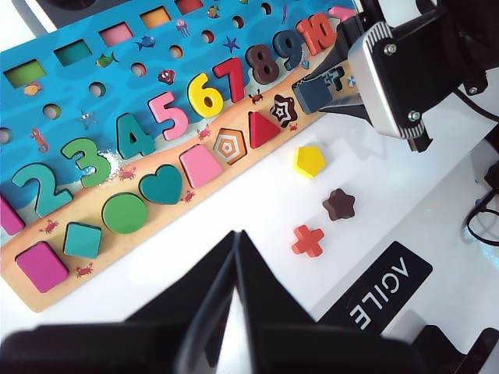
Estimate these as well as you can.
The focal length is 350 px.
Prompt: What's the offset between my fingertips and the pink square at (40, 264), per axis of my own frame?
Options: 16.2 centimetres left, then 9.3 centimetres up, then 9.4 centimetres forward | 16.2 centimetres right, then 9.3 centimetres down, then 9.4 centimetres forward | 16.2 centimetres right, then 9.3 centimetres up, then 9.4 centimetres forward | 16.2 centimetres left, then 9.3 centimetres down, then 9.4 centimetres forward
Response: 16.2 centimetres left, then 9.3 centimetres down, then 9.4 centimetres forward

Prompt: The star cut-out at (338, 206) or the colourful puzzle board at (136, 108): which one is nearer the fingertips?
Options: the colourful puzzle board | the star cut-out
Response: the colourful puzzle board

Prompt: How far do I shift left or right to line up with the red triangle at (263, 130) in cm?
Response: 0.4 centimetres right.

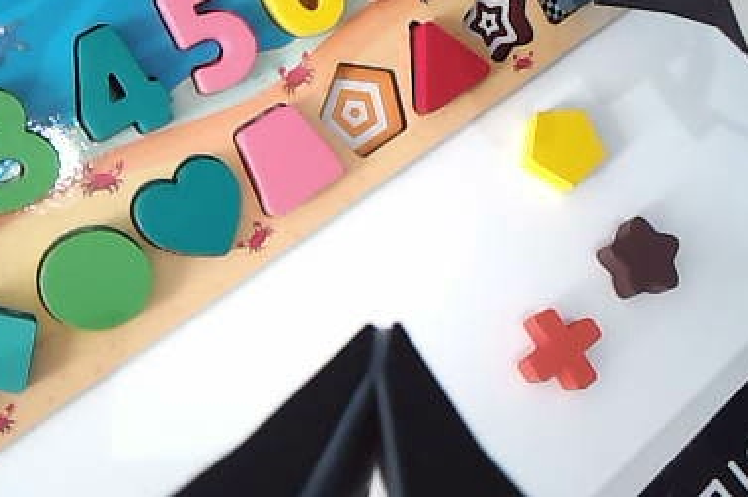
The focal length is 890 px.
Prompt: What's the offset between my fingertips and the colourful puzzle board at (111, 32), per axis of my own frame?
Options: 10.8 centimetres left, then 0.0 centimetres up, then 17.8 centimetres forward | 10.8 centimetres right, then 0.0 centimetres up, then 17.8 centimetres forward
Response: 10.8 centimetres left, then 0.0 centimetres up, then 17.8 centimetres forward

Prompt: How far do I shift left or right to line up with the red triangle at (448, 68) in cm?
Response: 0.4 centimetres right.

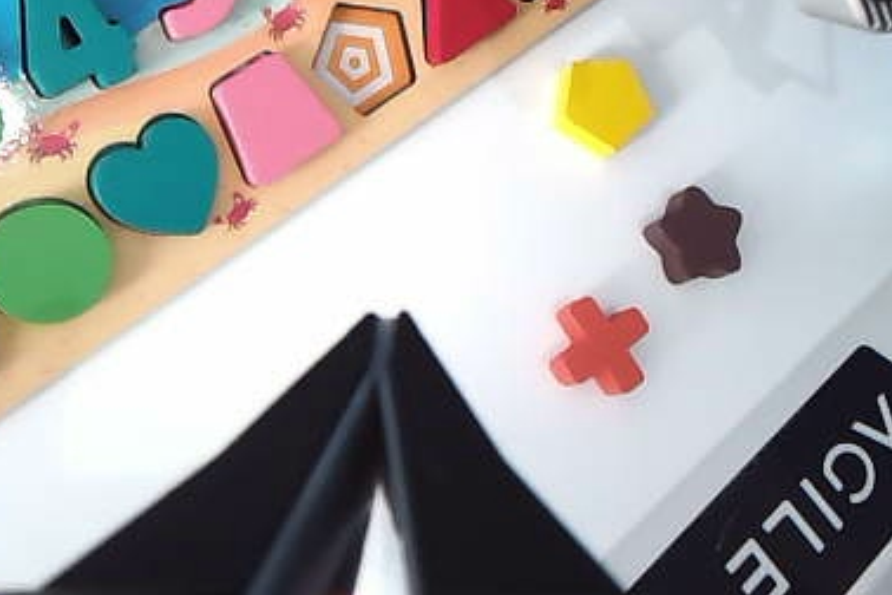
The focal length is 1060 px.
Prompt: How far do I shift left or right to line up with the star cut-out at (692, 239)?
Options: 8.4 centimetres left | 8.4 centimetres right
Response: 8.4 centimetres right

